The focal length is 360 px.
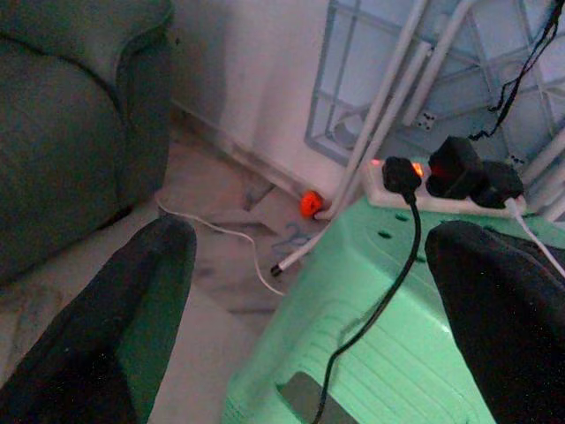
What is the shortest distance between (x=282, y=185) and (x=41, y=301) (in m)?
0.778

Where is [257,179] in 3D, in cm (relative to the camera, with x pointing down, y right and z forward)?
(-10.4, -9.8, 129.7)

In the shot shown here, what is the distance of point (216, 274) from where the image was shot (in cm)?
98.4

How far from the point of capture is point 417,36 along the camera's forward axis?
678mm

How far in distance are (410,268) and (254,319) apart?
648 mm

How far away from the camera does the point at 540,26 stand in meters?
0.594

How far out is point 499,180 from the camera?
0.390 m

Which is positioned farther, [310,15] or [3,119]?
[310,15]

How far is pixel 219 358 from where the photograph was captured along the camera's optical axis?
830 millimetres

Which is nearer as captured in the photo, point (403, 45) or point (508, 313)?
point (508, 313)

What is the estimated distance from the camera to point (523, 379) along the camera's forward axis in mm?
65

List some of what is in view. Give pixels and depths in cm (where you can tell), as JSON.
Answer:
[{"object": "white power strip", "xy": [376, 187], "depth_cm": 38.7}, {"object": "black cable", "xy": [399, 283]}]

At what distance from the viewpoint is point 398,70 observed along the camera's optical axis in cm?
71.6

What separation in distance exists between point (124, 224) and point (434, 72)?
2.916 feet

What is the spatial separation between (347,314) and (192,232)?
0.292 meters

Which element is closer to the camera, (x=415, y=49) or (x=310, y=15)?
(x=415, y=49)

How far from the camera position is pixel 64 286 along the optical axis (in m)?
0.885

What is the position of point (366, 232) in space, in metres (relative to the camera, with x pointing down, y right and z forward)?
(0.024, 0.083, 0.359)
